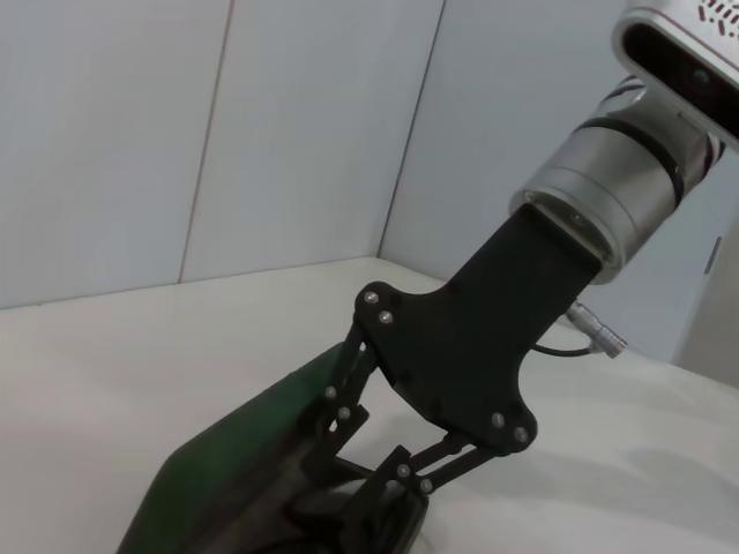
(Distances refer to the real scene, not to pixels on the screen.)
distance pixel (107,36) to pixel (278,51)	7.4 in
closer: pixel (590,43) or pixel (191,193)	Pixel (191,193)
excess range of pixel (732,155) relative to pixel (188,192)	7.0 in
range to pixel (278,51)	24.4 in
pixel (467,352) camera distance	11.2 in
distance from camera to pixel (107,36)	18.2 in
